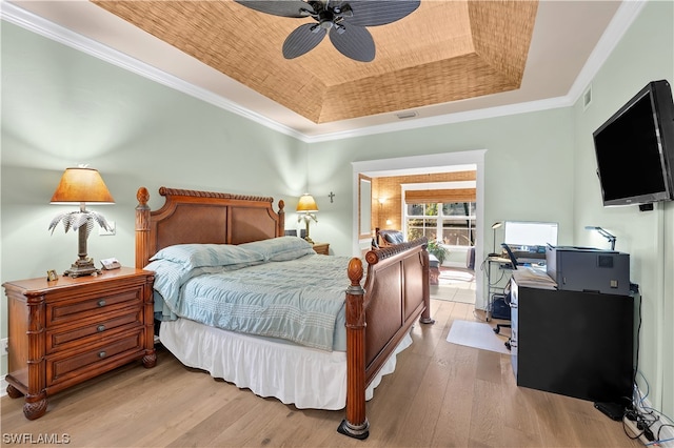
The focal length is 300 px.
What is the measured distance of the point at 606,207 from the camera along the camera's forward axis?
8.43 feet

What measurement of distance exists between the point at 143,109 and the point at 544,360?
13.6ft

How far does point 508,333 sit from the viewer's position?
10.8 feet

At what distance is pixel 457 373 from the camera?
244cm

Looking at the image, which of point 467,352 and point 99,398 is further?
point 467,352

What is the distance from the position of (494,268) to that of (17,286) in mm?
4756

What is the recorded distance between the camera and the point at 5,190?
213 centimetres

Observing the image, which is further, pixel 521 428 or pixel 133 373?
pixel 133 373

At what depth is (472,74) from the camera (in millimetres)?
3383

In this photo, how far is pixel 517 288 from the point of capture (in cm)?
229

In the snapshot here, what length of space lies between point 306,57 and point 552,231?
3648mm

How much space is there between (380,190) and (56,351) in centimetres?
753

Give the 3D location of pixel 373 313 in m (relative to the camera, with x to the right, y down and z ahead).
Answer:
(0.24, 0.59, 1.95)

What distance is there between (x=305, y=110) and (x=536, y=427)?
410 centimetres

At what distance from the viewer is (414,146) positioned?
15.1ft

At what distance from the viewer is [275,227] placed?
14.8ft

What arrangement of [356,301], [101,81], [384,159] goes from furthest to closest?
[384,159] > [101,81] > [356,301]

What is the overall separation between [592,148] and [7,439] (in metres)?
4.94

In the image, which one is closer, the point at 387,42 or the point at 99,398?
the point at 99,398

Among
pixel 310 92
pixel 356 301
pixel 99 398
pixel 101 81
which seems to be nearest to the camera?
pixel 356 301

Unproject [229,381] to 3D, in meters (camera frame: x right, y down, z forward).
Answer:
(-0.83, 1.21, 2.29)

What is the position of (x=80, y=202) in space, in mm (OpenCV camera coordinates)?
(-1870, -157, 2176)

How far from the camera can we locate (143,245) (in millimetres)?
2834
